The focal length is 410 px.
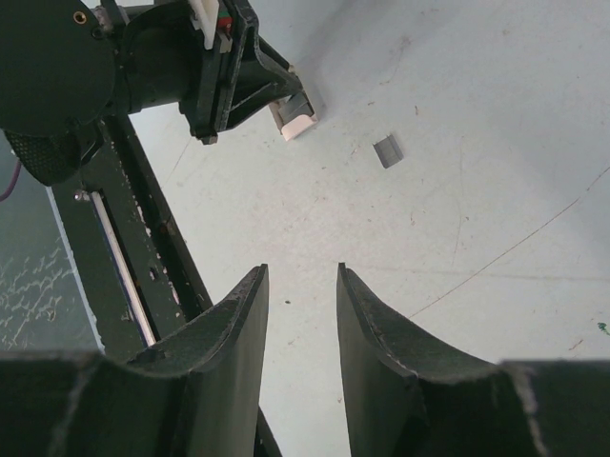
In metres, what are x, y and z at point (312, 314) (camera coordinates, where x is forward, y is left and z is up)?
(0.333, -0.006, -0.070)

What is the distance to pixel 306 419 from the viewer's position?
0.327m

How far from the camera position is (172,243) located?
42.2cm

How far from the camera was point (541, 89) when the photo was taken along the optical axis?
0.267 m

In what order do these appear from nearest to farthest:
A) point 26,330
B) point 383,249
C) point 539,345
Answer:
point 539,345 < point 383,249 < point 26,330

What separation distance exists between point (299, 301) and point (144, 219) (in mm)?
204

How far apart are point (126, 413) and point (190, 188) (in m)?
0.388

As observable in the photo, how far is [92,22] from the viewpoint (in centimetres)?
15.0

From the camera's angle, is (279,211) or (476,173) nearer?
(476,173)

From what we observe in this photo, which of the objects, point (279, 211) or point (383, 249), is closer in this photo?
point (383, 249)

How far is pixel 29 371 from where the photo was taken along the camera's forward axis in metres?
0.033

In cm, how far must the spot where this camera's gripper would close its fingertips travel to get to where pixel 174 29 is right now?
16.9

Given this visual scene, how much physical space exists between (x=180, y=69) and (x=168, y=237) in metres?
0.223

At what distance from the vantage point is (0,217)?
57.3 centimetres

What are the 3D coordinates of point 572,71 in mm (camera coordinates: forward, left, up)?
(260, -171, 100)

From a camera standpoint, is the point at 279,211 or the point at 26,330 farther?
the point at 26,330

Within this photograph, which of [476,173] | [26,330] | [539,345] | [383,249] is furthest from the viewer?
[26,330]

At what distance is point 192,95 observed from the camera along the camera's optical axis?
0.828 ft

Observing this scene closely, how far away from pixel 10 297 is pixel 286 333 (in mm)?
424

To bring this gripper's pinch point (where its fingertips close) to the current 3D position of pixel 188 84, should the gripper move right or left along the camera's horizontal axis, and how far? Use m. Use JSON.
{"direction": "left", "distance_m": 0.069}

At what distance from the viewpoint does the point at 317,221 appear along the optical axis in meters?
0.337

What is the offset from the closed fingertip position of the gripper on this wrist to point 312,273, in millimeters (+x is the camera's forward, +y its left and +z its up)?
(186, -7, -20)

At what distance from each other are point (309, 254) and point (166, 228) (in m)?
0.172

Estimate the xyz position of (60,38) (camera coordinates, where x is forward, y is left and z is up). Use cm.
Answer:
(14.5, 8.7, 6.8)

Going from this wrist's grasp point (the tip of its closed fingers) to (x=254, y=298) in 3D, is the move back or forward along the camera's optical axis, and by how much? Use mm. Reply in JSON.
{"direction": "back", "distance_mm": 41}

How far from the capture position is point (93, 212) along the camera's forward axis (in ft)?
1.552

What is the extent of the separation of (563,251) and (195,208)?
1.014 ft
